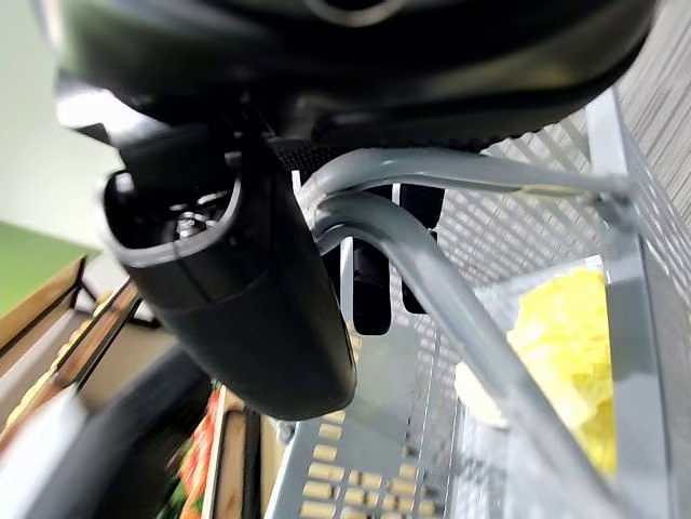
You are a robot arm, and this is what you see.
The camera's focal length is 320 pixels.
How far is point (361, 185) from where the picture was taken? Use m. Roughly is fine. Answer: 0.08 meters.
Give the depth of point (491, 385) relative to the camera. Use m. Roughly is fine. Answer: 0.10 meters.
Which is at less depth: point (201, 378) or point (406, 157)? Answer: Point (406, 157).
